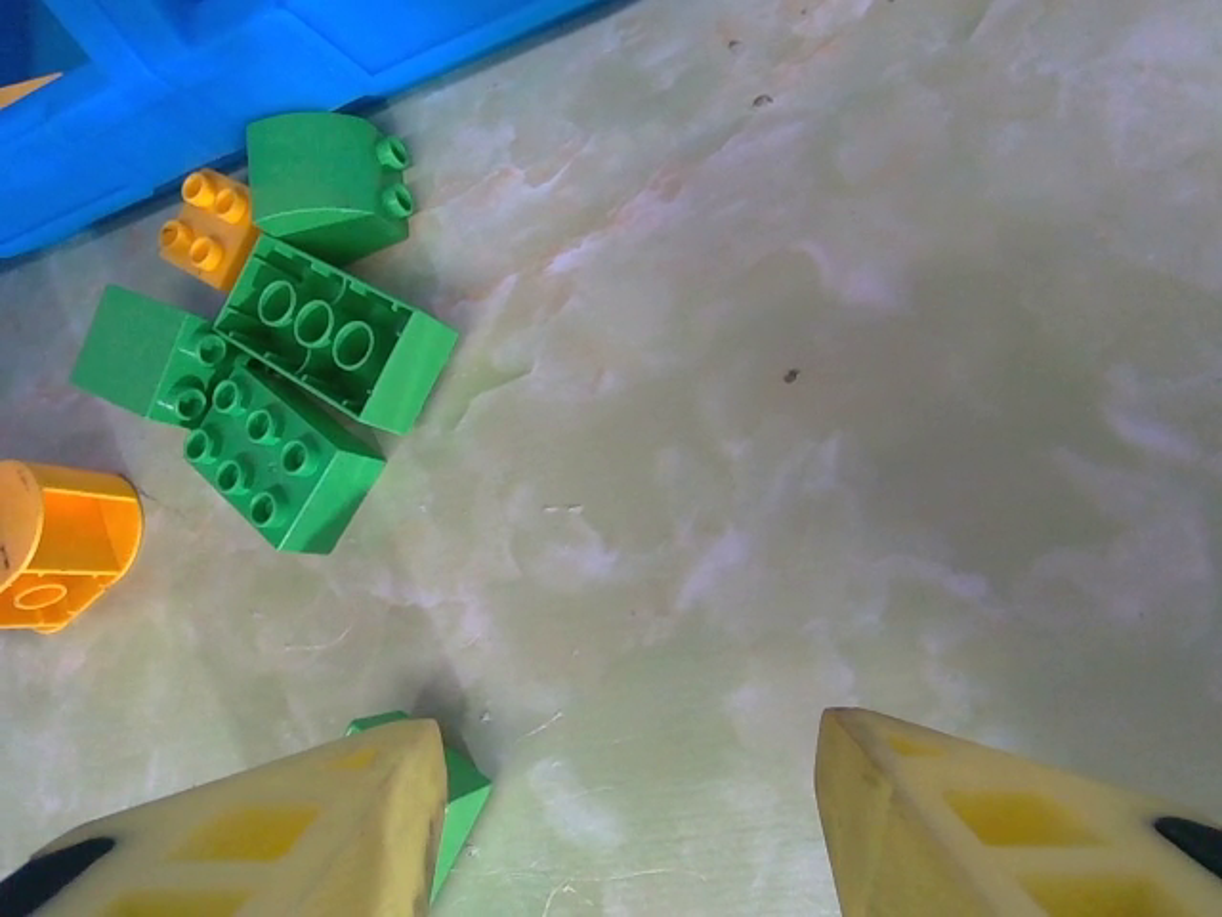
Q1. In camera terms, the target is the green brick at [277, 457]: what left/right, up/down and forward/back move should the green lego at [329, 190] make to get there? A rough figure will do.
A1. left 1 cm; down 7 cm; back 0 cm

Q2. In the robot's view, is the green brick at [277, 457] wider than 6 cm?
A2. nope

